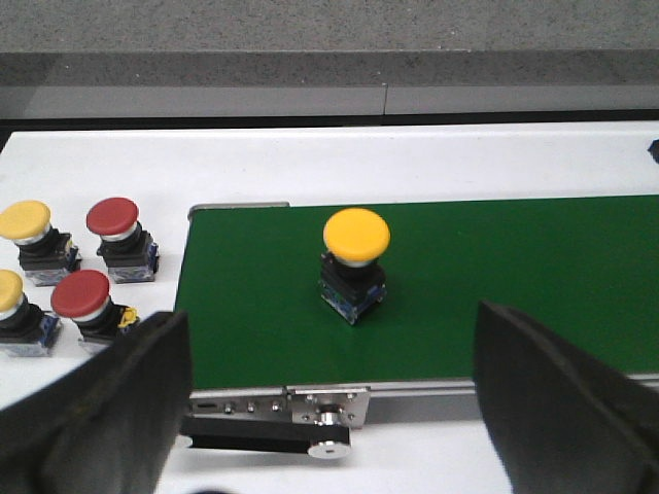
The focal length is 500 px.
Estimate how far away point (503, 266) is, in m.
0.36
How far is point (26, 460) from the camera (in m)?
0.06
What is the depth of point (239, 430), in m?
0.30
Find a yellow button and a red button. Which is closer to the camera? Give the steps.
Yellow button: pixel (355, 234), depth ≈ 28.6 cm
Red button: pixel (113, 215), depth ≈ 38.3 cm
Comparison: 28.6 < 38.3
Closer to the camera: yellow button
